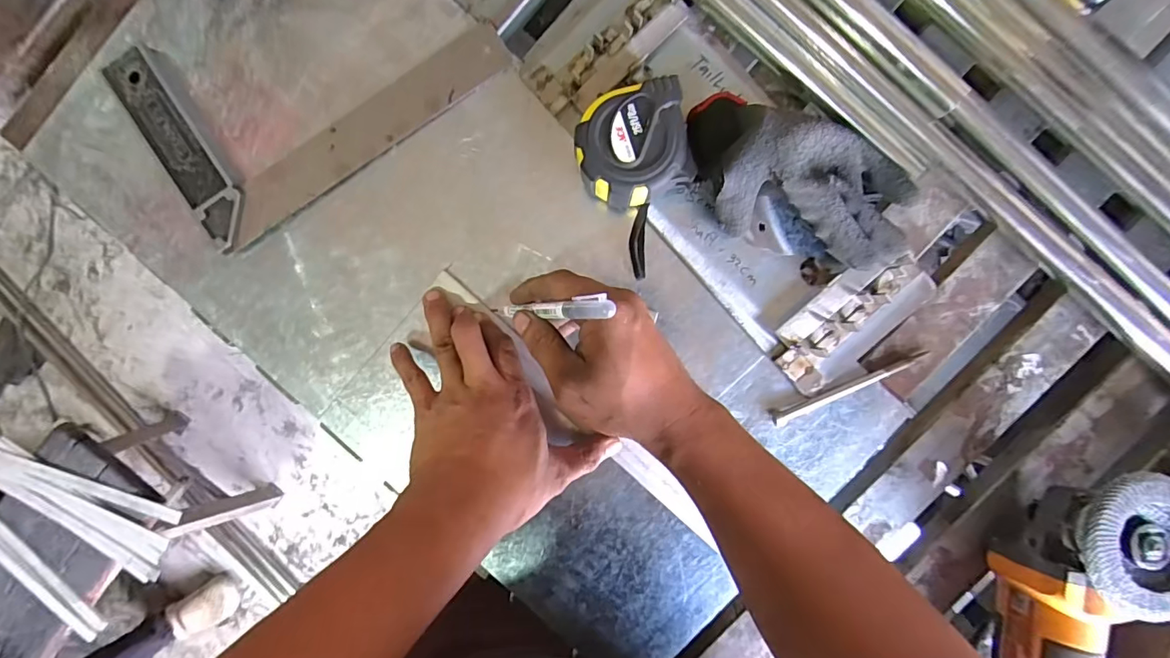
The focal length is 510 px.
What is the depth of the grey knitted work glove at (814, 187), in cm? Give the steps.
Edges: (727, 151), (911, 201)
Actual size ≈ 14.5 cm
Size in pixels = √((911 − 727)² + (201 − 151)²) = 191 px
Distance = focal length × actual size / size in pixels = 510 × 14.5 / 191 = 38.7 cm
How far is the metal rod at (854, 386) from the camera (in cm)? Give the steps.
Edges: (771, 419), (925, 355)
Actual size ≈ 13.9 cm
Size in pixels = √((925 − 771)² + (419 − 355)²) = 167 px
Distance = focal length × actual size / size in pixels = 510 × 13.9 / 167 = 42.4 cm
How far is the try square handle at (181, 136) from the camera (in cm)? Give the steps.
Edges: (112, 61), (232, 246)
Actual size ≈ 18.6 cm
Size in pixels = √((232 − 112)² + (246 − 61)²) = 221 px
Distance = focal length × actual size / size in pixels = 510 × 18.6 / 221 = 42.9 cm
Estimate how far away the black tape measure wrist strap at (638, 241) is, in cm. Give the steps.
Edges: (641, 204), (637, 280)
Actual size ≈ 6.3 cm
Size in pixels = √((641 − 637)² + (280 − 204)²) = 76 px
Distance = focal length × actual size / size in pixels = 510 × 6.3 / 76 = 42.3 cm
